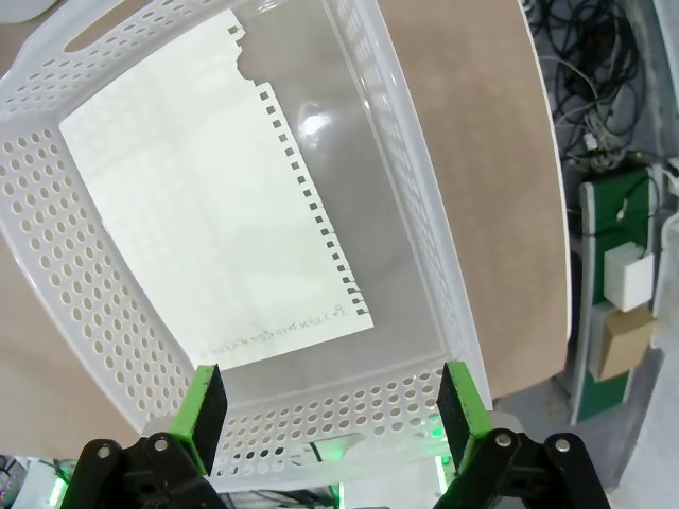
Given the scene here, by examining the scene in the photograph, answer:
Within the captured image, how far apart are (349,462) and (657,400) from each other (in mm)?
2167

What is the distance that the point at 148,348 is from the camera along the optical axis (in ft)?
0.782

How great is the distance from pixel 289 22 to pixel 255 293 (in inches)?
6.47

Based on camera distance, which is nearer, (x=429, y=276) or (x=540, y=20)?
(x=429, y=276)

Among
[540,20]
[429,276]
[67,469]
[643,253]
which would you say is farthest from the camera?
[643,253]

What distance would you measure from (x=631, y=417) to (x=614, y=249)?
1279 mm

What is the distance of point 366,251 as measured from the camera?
0.761 ft

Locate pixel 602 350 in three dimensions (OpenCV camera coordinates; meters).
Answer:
(0.848, 0.279, 1.019)

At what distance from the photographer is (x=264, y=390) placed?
28.5cm

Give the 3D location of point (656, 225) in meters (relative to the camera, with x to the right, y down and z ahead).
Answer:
(1.038, -0.126, 0.951)

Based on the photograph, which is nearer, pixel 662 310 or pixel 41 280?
pixel 41 280

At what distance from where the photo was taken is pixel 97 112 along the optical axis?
0.620 ft

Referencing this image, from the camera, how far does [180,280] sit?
0.241 metres

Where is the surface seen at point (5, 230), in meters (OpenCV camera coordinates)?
(-0.176, -0.018, 0.148)

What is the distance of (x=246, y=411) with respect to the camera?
11.50 inches

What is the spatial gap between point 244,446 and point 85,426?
8.56 inches

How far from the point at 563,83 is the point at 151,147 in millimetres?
1166

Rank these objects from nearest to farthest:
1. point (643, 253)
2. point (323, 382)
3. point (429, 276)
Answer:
point (429, 276)
point (323, 382)
point (643, 253)

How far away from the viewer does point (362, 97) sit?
192 mm

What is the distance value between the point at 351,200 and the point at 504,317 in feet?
0.447

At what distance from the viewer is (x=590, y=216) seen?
949 mm

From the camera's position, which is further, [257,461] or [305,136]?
[257,461]

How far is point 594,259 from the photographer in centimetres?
99.7
